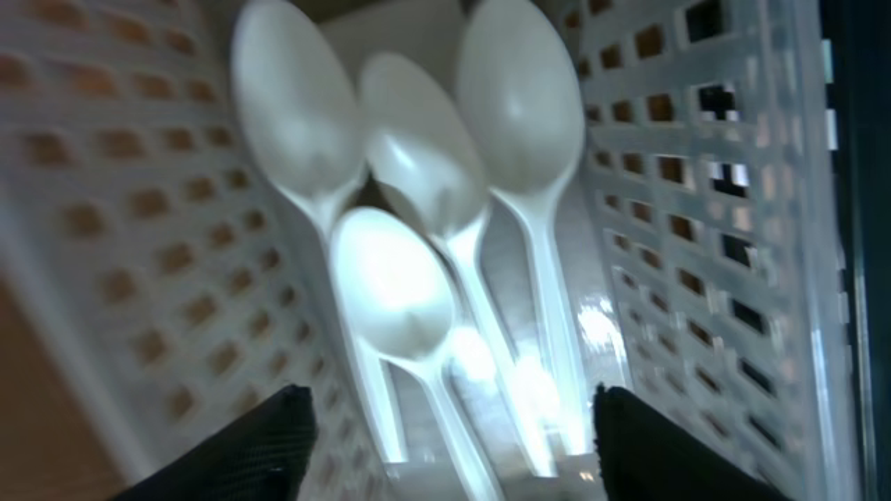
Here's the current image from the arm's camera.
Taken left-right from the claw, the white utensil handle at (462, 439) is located 0.3 inches to the right.
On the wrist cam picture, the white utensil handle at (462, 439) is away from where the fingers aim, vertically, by 3.0 inches down.
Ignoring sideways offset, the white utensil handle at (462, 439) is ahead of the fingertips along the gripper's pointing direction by 2.4 inches.
